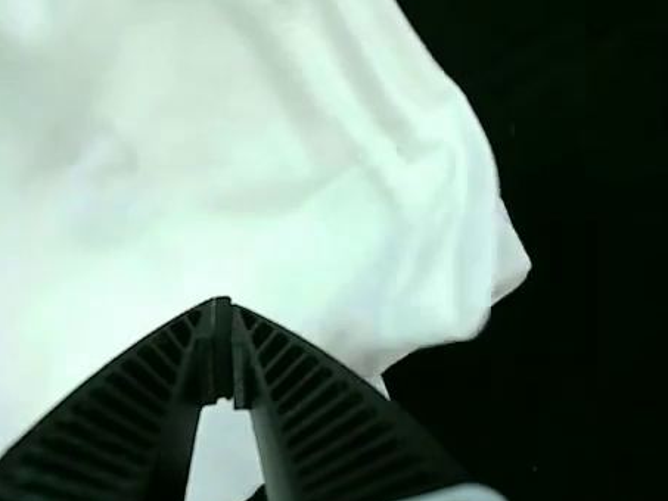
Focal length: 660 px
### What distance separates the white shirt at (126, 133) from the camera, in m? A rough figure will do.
It's roughly 0.18m from the lens.

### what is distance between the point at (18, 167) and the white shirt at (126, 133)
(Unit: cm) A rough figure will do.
The distance is about 3cm.

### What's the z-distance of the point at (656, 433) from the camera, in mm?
Somewhere near 197mm.

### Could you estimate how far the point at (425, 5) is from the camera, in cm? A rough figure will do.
Around 17cm.

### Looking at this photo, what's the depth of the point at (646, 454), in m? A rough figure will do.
About 0.20m from the camera.

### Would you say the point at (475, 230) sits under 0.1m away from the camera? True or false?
False

